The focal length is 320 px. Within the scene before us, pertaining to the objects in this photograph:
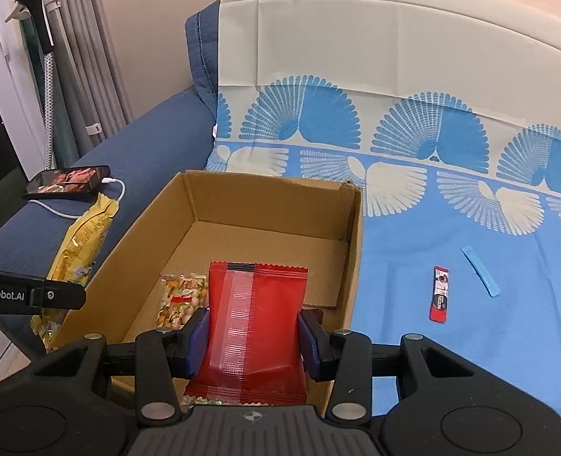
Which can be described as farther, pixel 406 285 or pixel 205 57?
pixel 205 57

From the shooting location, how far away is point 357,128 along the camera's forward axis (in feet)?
2.18

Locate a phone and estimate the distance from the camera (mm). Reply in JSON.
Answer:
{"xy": [69, 181], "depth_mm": 434}

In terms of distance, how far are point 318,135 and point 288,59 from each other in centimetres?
18.5

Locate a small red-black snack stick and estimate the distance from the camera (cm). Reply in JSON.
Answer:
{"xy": [441, 294], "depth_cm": 44.0}

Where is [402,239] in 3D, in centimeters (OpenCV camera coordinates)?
(21.1, 1.9, 53.7)

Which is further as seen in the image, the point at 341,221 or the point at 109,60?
the point at 109,60

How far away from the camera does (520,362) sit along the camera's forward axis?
12.97 inches

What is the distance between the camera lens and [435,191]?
62.3cm

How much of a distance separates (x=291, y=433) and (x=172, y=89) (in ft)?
3.70

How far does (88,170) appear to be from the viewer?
457mm

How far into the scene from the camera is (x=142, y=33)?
86.8 centimetres

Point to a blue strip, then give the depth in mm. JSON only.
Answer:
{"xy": [481, 271], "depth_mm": 461}

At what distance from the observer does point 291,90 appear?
2.206ft

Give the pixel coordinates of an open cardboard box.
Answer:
(351,254)

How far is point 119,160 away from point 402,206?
53.2cm

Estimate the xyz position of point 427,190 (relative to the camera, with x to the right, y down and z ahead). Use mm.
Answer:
(306, -80, 627)

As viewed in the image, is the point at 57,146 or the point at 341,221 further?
the point at 57,146

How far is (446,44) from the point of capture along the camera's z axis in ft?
1.78

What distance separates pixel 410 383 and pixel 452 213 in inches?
23.48

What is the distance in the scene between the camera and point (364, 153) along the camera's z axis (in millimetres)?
676

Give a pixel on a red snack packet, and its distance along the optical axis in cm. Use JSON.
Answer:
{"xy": [256, 323], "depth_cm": 13.6}
